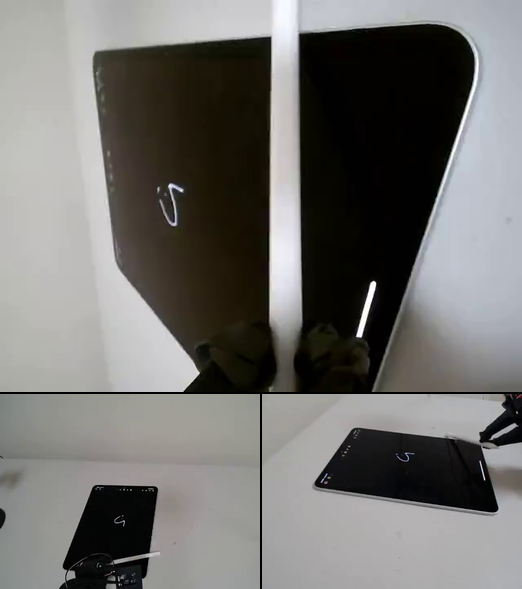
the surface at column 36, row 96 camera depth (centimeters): 32.9
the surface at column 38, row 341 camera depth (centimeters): 40.1
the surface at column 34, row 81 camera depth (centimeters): 32.3
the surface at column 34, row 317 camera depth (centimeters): 39.0
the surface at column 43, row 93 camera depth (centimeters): 33.1
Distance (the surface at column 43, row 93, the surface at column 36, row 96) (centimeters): 0.9
